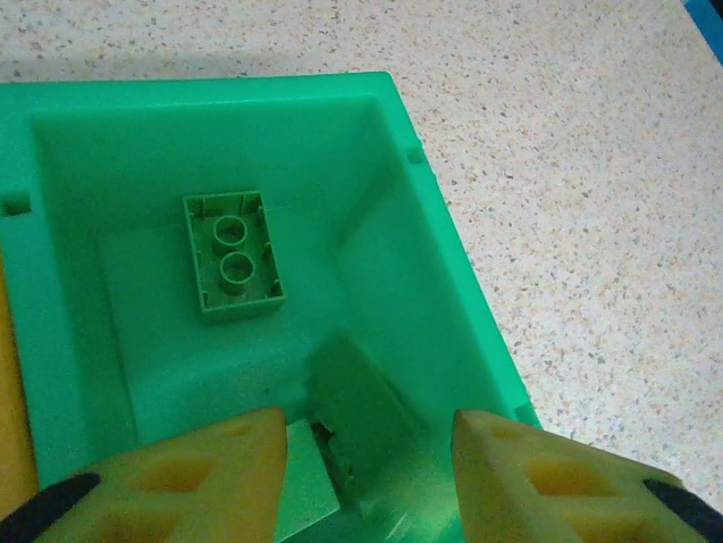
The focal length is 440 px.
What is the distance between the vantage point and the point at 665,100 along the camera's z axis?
351 millimetres

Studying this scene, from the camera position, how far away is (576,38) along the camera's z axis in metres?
0.341

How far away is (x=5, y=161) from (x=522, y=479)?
131mm

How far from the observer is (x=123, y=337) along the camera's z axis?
16.7 centimetres

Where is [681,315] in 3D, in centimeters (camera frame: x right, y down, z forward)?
(20.2, 2.8, 27.6)

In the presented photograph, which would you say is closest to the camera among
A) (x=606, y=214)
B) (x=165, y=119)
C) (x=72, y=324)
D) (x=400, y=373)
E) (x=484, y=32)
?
(x=72, y=324)

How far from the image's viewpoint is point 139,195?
160 mm

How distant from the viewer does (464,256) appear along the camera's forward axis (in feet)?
0.462

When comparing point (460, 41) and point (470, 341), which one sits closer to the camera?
point (470, 341)

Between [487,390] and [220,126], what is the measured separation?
0.117 metres

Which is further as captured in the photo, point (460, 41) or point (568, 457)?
point (460, 41)

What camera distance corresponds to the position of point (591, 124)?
1.019 feet

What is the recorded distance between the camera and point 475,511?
76mm

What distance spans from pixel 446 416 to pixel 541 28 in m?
0.313

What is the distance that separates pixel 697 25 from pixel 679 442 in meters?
0.426

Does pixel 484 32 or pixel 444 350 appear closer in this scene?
pixel 444 350

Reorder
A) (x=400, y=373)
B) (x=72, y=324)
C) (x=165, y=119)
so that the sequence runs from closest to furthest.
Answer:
(x=72, y=324) < (x=165, y=119) < (x=400, y=373)

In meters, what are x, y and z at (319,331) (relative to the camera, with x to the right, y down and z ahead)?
(-0.018, 0.026, 0.194)

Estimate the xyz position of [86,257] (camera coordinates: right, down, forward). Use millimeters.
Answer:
(-91, -5, 146)

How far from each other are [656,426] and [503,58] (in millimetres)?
250

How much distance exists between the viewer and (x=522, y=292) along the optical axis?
242 mm

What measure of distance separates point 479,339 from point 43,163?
0.428 ft

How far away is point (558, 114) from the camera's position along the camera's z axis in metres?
0.303
